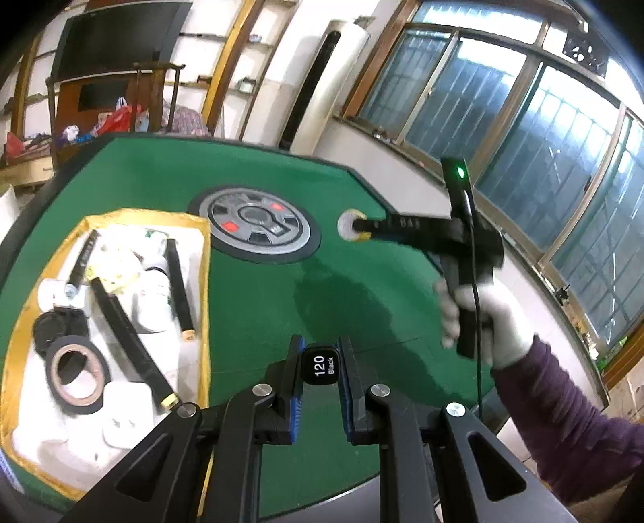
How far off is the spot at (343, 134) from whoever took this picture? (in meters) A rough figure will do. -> roughly 1.86 m
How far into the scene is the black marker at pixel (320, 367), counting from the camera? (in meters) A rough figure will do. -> roughly 0.09 m
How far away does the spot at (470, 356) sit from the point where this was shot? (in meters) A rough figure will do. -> roughly 0.21 m
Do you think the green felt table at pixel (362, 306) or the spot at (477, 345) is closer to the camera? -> the spot at (477, 345)
